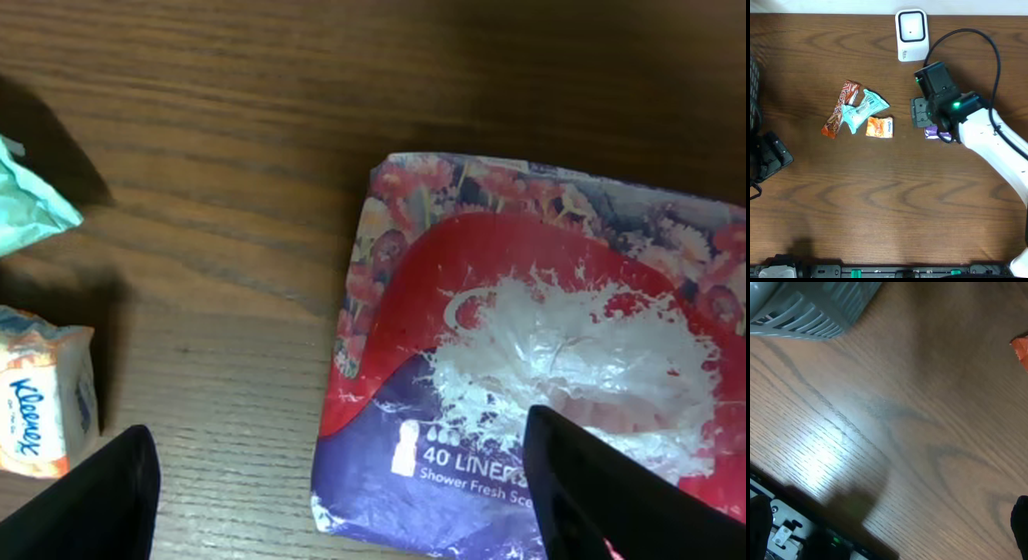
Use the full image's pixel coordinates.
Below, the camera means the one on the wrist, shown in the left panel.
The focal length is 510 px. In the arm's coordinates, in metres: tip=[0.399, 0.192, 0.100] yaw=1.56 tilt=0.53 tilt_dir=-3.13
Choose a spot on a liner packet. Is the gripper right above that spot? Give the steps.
Liner packet: at (565, 358)
Spot straight below the gripper: (328, 413)
Error right in the picture ~ 0.066 m
Error up in the picture ~ 0.017 m
Picture right, in the arm's axes = (cos(yaw), sin(yaw)) = (cos(1.56), sin(1.56)) = (0.011, 1.000)
Picture up, in the arm's axes = (-sin(yaw), cos(yaw)) = (-1.000, 0.011)
Move = error right * picture right + error up * picture up = 0.066 * (0.011, 1.000) + 0.017 * (-1.000, 0.011) = (-0.016, 0.066) m
Goal = tip + move = (0.399, 0.192) + (-0.016, 0.066) = (0.383, 0.258) m
Length of the move = sqrt((-0.016)**2 + 0.066**2) = 0.068 m
Lined up (within 0.02 m)? 0.068 >= 0.02, so no
